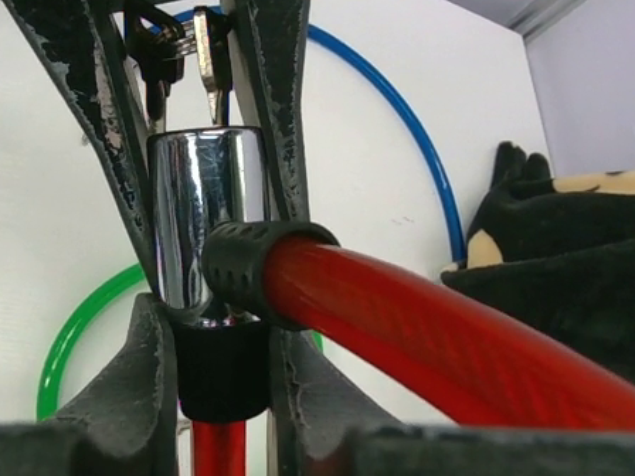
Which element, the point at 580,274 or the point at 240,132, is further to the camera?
the point at 580,274

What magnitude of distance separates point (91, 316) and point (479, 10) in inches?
27.43

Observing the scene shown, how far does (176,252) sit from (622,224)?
0.476 metres

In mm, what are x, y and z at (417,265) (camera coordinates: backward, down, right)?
(-587, 26, 91)

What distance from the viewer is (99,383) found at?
89 millimetres

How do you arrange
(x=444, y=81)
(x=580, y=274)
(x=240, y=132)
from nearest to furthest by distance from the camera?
(x=240, y=132), (x=580, y=274), (x=444, y=81)

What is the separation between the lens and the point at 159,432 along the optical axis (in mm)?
70

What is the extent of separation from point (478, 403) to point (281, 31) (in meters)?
0.080

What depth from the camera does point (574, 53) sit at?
815mm

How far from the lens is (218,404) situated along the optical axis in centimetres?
12.1

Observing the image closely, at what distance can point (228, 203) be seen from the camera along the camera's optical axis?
0.116 metres

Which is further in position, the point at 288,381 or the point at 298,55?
the point at 298,55

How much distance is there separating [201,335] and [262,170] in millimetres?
34

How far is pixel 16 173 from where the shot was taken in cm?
40.2

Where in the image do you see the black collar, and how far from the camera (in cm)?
[221,367], 11.9 cm

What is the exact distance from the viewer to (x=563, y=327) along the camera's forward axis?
49.0cm

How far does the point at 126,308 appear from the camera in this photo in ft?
1.355

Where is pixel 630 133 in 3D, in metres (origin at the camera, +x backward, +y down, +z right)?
(-0.734, -0.117, 0.346)
